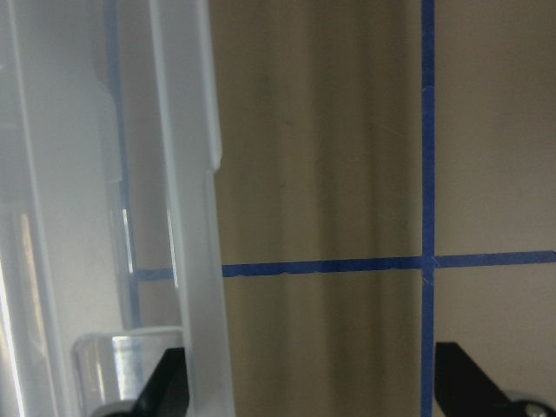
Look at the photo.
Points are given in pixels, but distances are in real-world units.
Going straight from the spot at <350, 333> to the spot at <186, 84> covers 24.1 centimetres.
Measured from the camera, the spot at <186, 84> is 16.6 centimetres away.
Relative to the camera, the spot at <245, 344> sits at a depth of 32.6 centimetres.
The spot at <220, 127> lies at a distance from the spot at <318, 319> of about 16.9 centimetres.
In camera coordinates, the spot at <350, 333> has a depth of 32.7 centimetres.
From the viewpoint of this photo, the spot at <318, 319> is 32.5 centimetres away.
